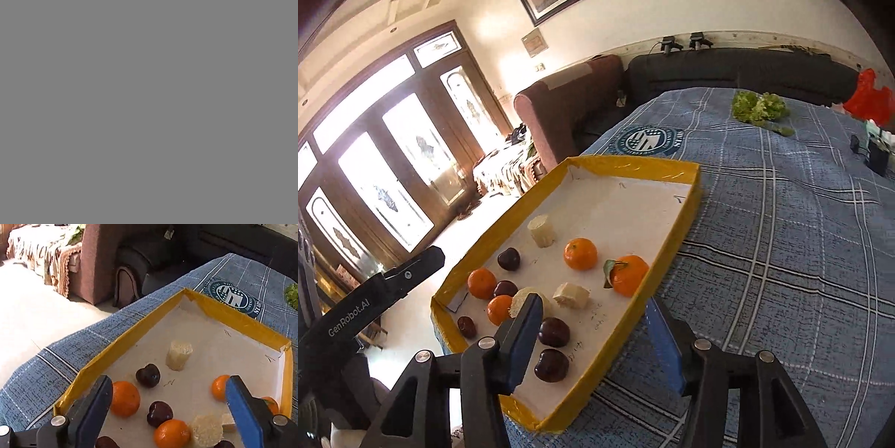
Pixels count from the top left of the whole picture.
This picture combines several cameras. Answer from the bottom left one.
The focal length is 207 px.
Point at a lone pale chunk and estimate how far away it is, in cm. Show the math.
Location: (179, 355)
Edge pixels: (173, 370), (183, 342)
Span in pixels = sqrt((183 - 173)^2 + (370 - 342)^2) = 30 px
Actual span: about 4.0 cm
Depth = focal length * actual span / span in pixels = 207 * 4.0 / 30 = 27.6 cm
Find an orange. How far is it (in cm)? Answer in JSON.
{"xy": [172, 435], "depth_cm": 17.3}
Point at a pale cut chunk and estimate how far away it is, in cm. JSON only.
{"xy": [206, 433], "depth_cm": 18.2}
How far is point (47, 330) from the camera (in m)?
1.268
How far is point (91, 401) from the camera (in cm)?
8.6
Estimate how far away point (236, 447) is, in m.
0.202
